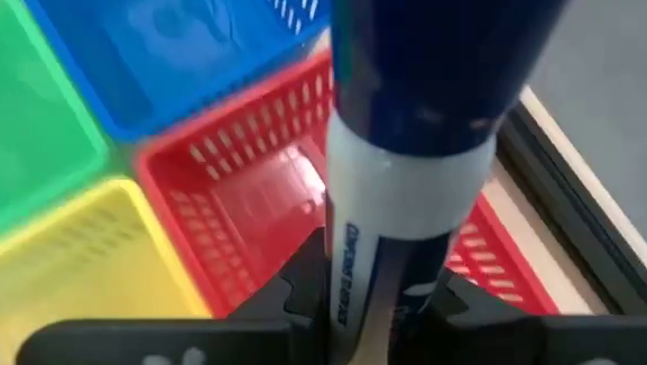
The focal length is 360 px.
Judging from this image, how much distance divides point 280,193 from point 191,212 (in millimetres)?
54

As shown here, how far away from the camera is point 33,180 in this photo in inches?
7.39

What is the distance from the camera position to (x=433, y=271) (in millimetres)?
59

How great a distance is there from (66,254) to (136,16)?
5.42 inches

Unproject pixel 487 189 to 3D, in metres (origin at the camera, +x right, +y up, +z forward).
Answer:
(0.094, -0.004, 0.211)

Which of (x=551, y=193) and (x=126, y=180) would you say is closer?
(x=126, y=180)

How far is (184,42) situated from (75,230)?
12.0 cm

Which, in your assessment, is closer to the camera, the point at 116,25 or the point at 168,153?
the point at 168,153

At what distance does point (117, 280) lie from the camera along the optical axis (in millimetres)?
183

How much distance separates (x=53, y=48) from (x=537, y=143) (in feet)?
0.78

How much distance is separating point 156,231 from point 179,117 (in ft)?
0.15

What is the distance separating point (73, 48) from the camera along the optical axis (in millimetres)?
149

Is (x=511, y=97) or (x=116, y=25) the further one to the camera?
(x=116, y=25)

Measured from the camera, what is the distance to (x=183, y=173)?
0.16m

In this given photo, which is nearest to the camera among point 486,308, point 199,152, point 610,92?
point 486,308

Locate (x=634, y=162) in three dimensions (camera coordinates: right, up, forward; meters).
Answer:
(0.991, 0.065, 1.169)

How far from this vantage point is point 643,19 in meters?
1.26

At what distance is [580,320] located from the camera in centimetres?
3.6

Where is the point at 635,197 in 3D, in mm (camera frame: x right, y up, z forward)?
(976, -45, 1149)

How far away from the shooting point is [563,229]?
20.2 cm

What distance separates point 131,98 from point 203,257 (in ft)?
0.35

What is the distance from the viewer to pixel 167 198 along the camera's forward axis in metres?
0.14

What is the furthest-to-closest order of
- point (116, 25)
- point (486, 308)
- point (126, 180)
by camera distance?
point (116, 25), point (126, 180), point (486, 308)
